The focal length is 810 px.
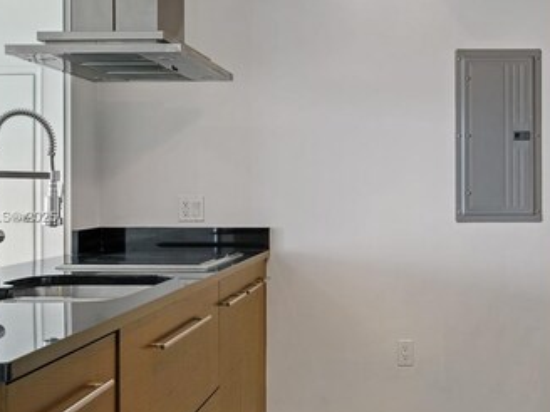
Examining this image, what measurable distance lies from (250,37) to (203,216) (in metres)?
0.83

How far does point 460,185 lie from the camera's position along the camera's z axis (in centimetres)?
355

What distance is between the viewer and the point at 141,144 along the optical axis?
3.76 meters

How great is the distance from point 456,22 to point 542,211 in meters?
0.93

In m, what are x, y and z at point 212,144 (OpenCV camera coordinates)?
(-0.28, -0.27, 3.72)

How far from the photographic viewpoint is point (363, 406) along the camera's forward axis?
11.9 ft

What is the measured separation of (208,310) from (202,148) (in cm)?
123

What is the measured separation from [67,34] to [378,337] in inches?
71.7

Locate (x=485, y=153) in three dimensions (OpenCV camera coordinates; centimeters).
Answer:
(93, -24, 354)

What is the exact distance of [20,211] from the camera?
3.42 meters

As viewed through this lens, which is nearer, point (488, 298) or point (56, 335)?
point (56, 335)

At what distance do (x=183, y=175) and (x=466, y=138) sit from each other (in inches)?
50.5

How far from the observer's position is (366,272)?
363 cm

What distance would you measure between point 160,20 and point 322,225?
119 centimetres

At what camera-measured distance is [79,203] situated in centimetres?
358

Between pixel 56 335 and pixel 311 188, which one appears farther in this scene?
pixel 311 188

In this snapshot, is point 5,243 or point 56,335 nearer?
point 56,335

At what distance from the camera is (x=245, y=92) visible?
145 inches

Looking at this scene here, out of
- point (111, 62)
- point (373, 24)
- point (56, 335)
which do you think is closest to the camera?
point (56, 335)

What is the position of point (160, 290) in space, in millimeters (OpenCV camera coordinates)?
(-293, 220, 2154)

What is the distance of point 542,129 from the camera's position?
11.5ft

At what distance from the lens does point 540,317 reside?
3517mm

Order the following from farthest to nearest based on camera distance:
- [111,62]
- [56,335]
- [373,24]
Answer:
[373,24] → [111,62] → [56,335]
